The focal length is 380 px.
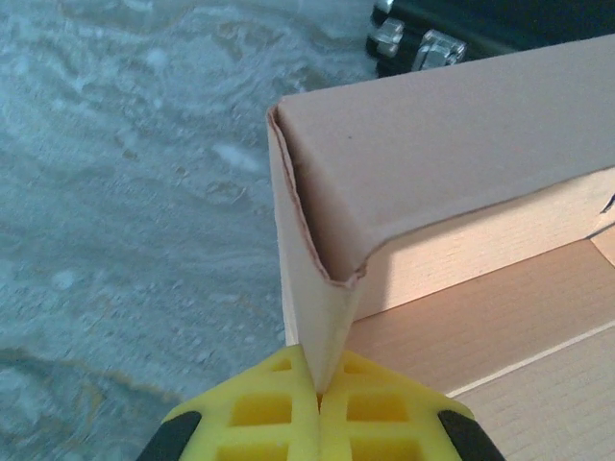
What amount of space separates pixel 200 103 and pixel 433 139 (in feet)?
0.733

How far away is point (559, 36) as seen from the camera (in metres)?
0.209

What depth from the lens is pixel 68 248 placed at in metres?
0.197

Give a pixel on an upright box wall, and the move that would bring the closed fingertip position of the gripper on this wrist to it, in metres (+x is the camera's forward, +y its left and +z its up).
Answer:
(317,298), offset (-0.031, 0.000, 0.024)

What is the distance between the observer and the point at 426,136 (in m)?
0.063

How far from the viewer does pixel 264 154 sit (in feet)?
0.772

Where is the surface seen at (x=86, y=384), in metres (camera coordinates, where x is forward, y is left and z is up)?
(0.167, 0.101, -0.069)

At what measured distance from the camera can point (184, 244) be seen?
20.3 centimetres

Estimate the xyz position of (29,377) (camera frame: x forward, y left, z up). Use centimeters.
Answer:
(16.6, 12.6, -6.6)

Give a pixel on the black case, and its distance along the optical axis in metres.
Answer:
(461, 25), 0.215 metres

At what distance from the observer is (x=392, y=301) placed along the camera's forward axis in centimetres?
14.6

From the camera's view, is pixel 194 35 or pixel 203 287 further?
pixel 194 35

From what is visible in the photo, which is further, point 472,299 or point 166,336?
point 166,336

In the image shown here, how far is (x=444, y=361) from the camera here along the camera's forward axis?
5.44 inches

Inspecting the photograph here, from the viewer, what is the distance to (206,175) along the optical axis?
225 millimetres

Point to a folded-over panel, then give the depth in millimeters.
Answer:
(442, 154), 61 millimeters

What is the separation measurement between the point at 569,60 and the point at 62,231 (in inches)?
8.96

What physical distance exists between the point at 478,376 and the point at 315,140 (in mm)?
116

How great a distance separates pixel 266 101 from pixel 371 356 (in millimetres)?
187

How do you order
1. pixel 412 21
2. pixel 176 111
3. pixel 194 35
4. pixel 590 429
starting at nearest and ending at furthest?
pixel 590 429, pixel 412 21, pixel 176 111, pixel 194 35
